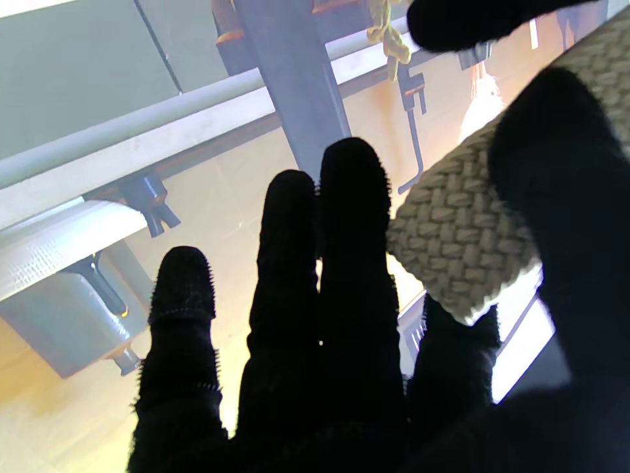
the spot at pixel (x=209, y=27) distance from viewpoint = 34.0 centimeters
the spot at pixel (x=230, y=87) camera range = 35.9 centimeters
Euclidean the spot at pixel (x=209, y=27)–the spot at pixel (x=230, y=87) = 5.4 centimeters
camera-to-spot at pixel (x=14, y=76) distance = 27.6 centimeters
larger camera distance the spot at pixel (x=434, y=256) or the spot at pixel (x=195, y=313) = the spot at pixel (x=195, y=313)
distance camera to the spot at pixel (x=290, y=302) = 10.7 centimeters
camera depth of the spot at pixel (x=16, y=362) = 31.1 centimeters
